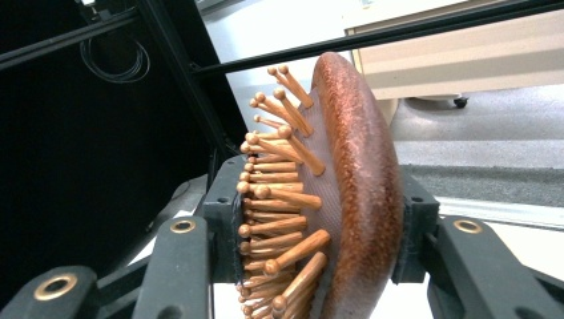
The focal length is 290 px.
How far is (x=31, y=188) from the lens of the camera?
41.71 inches

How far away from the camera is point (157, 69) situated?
1.378 meters

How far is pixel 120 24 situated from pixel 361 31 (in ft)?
3.252

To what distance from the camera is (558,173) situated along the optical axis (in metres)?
1.105

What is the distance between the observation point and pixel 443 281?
7.0cm

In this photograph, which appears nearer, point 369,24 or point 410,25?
point 410,25

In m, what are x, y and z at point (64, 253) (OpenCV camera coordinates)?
(-0.880, 0.382, 1.166)

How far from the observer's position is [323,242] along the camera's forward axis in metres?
0.076

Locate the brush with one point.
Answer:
[346, 185]

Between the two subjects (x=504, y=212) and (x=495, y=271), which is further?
(x=504, y=212)

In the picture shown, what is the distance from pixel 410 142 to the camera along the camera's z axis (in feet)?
5.087

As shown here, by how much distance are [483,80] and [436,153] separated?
0.410 m

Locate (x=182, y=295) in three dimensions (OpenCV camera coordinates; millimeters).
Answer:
(-18, 25, 52)

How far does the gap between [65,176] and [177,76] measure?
2.082ft

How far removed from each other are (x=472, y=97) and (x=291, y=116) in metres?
1.970

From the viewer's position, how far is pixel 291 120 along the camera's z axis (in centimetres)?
10.1

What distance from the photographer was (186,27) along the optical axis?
51.14 inches

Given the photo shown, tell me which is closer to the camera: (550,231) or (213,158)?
(550,231)
